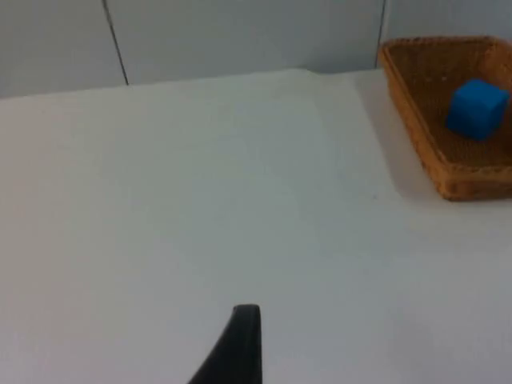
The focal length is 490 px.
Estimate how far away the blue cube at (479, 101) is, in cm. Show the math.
Real size ≈ 6.9 cm
Edges: (467, 137), (486, 82)
Size in the image = √((486 - 467)² + (137 - 82)²) = 58 px
Distance = focal length × real size / size in the image = 490 × 6.9 / 58 = 58.3 cm
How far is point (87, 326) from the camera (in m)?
0.466
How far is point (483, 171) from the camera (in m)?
0.502
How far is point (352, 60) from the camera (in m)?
0.788
